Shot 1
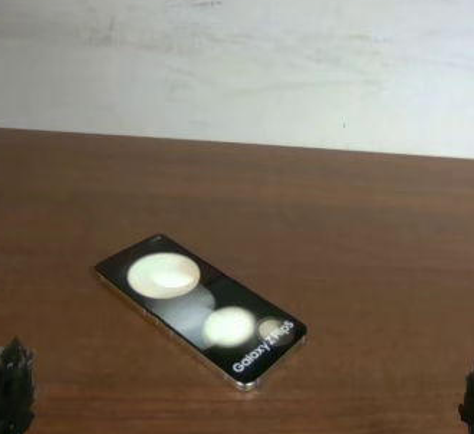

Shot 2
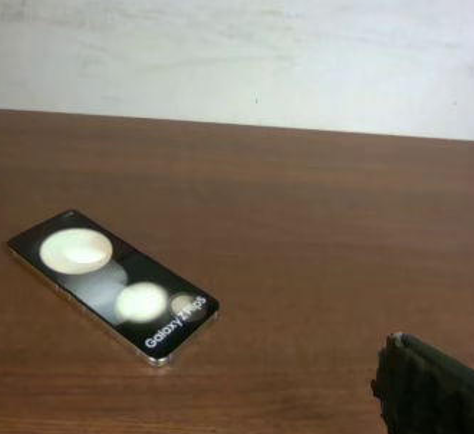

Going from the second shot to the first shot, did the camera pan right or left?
Left.
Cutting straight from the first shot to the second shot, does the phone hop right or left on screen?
Left.
